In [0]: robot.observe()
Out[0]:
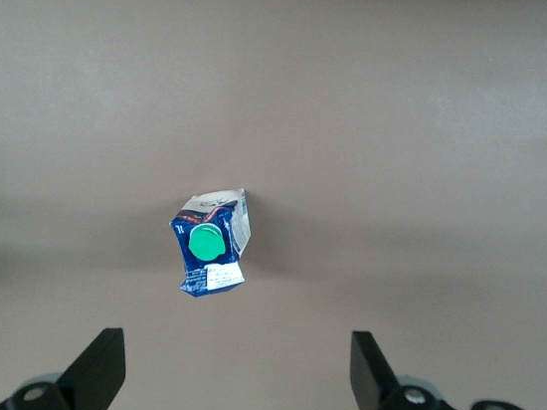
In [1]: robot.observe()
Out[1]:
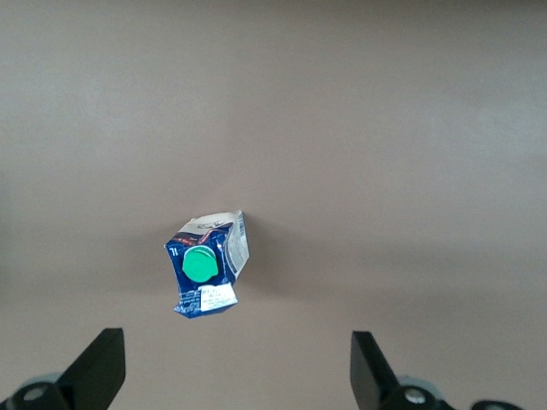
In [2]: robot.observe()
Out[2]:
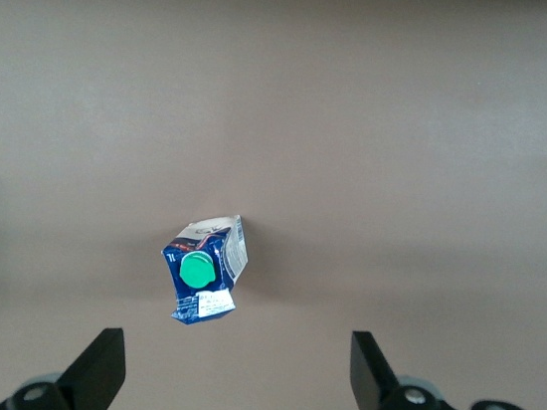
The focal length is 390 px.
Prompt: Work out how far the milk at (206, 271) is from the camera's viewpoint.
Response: around 13.7 inches

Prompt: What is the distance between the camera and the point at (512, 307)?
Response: around 22.3 inches

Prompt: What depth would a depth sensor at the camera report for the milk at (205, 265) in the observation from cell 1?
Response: around 13.8 inches

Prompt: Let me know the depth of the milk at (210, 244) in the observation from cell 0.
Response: around 13.5 inches

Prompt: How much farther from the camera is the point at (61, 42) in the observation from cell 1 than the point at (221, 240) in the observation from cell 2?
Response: 5.4 inches

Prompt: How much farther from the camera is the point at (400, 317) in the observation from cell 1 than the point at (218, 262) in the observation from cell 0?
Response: 8.6 inches

